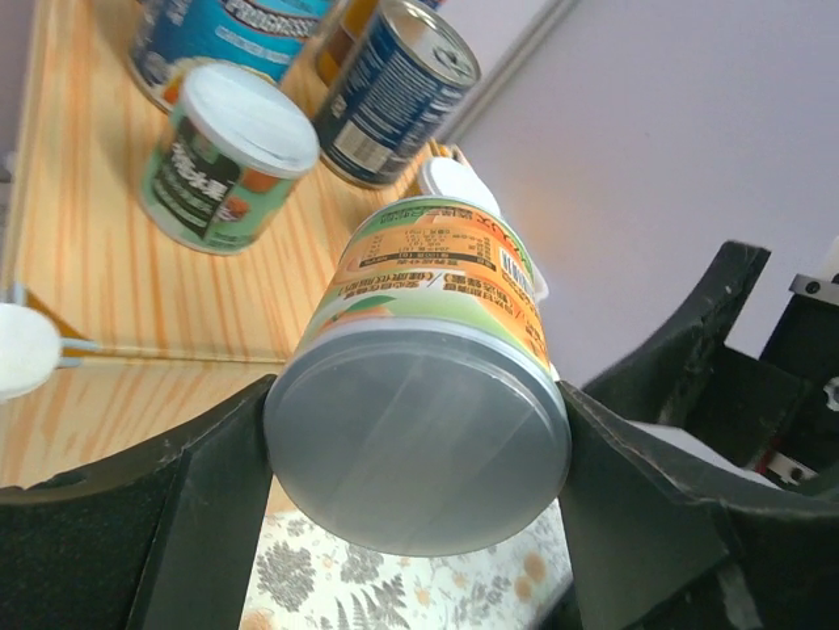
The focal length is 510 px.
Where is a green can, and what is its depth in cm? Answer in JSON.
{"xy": [237, 145], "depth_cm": 22.3}
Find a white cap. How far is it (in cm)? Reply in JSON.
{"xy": [30, 340], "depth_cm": 18.1}
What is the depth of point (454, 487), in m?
0.121
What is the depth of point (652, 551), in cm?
7.3
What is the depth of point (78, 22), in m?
0.294
